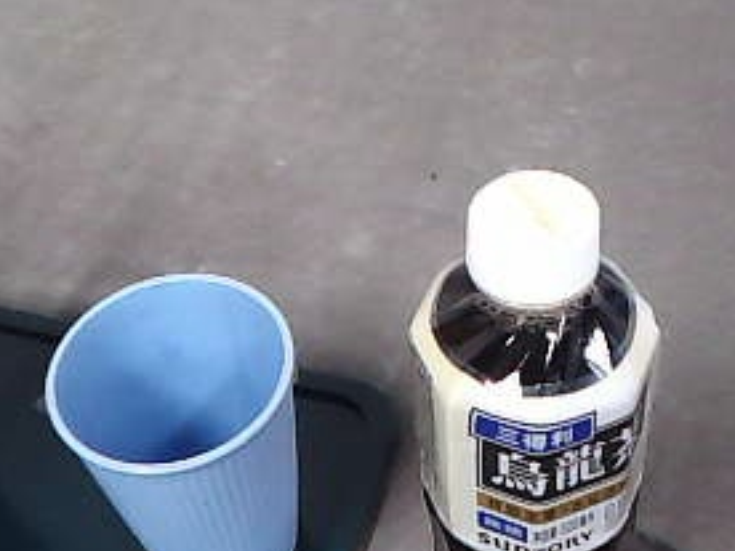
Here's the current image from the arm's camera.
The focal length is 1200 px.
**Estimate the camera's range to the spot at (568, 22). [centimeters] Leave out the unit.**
66.5

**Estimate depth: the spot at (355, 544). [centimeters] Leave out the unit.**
45.5

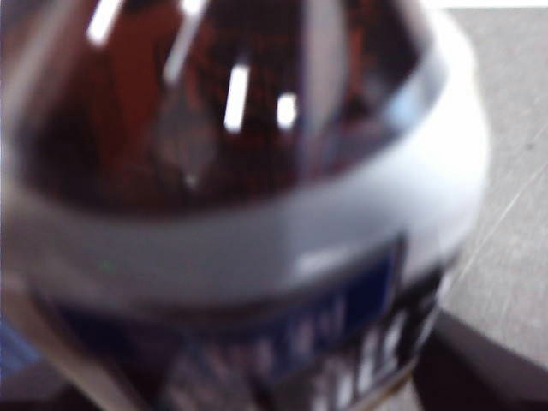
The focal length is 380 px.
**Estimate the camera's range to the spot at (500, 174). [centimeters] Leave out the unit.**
27.6

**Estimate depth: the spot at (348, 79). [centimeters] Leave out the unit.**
21.5

